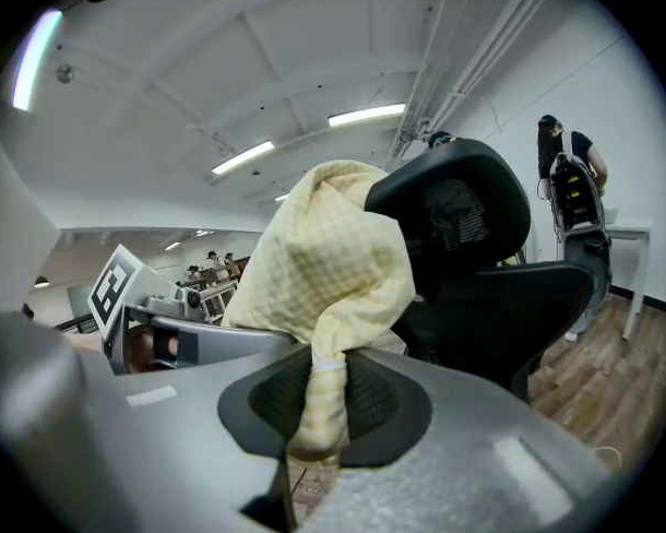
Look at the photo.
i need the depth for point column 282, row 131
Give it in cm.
270.6 cm
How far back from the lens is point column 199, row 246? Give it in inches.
186.3 in
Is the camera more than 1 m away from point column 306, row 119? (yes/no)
yes
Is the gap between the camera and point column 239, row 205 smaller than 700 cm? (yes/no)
yes
